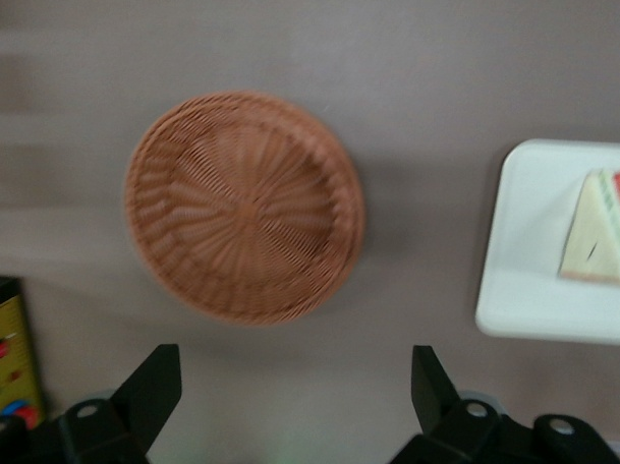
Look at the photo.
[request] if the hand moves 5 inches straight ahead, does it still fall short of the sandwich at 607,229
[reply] Yes.
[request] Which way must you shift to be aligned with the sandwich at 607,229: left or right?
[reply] Easy: right.
